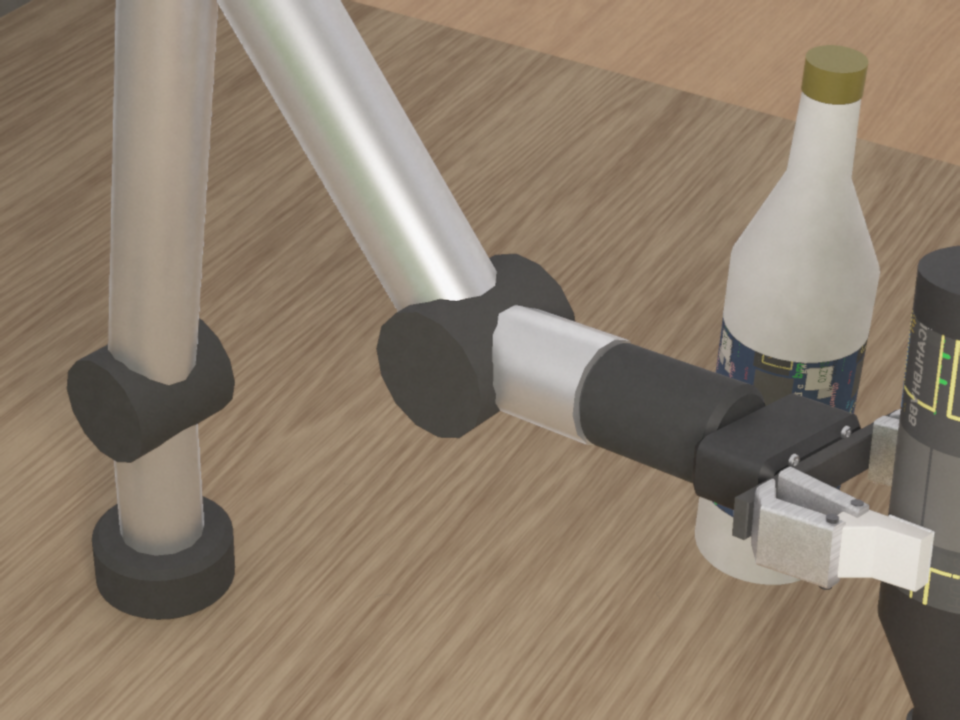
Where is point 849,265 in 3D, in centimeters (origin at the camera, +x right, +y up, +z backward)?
(18.4, 4.7, -95.0)

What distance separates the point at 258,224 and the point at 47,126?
8.66 inches

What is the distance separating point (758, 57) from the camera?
10.369 feet

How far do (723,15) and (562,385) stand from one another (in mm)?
2651

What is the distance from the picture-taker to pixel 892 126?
2976mm

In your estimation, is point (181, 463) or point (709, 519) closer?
point (181, 463)

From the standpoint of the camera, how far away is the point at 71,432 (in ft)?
3.760

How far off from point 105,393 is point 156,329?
0.159ft

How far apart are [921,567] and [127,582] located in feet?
1.633

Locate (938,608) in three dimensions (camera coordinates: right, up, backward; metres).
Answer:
(0.153, -0.083, -0.636)

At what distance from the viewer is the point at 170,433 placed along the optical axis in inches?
37.55

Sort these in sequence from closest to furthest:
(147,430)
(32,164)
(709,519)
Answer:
(147,430) < (709,519) < (32,164)

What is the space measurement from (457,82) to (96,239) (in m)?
0.358

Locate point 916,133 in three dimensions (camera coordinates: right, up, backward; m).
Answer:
(0.676, 0.351, -2.960)

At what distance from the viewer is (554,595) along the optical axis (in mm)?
1042

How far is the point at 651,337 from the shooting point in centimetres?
125.2

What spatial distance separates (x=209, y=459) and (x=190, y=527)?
0.421ft

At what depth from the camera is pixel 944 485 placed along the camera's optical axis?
2.038ft

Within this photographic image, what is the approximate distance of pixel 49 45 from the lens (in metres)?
1.572

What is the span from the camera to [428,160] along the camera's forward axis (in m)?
0.781

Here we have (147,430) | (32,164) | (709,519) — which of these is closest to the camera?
(147,430)

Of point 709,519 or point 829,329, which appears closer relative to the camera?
point 829,329
